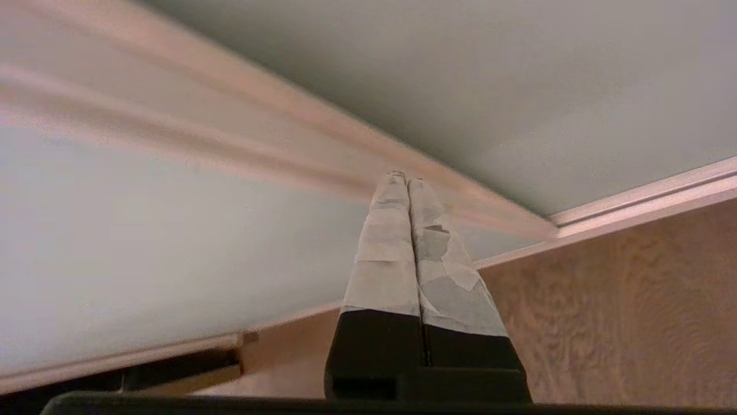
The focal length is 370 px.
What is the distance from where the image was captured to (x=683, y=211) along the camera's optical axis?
622 mm

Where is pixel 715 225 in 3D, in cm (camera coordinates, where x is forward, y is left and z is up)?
(63.3, -59.4, -2.6)

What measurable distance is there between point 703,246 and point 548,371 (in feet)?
1.161

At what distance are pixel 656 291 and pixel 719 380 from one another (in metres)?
0.156

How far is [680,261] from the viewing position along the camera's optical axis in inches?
25.63

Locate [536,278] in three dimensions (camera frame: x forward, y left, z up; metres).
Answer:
(0.764, -0.341, -0.140)

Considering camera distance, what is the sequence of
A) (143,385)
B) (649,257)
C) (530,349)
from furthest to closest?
(143,385)
(530,349)
(649,257)

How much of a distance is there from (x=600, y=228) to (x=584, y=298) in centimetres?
15.7

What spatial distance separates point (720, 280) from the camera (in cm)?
62.2

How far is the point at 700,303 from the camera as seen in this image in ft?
2.070

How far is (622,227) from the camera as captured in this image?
0.646 metres

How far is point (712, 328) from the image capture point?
62.1cm

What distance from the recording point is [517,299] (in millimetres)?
777

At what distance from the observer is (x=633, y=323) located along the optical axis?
0.674 m

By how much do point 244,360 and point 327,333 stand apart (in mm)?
348

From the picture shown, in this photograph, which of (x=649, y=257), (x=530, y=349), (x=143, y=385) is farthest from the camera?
(x=143, y=385)

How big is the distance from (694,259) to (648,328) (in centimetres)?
14.4

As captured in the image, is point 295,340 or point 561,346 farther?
point 295,340

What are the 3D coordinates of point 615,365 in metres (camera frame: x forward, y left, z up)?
(0.677, -0.450, -0.286)

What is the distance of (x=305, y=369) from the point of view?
103.2 centimetres

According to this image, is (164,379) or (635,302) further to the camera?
(164,379)

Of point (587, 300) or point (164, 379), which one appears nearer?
point (587, 300)
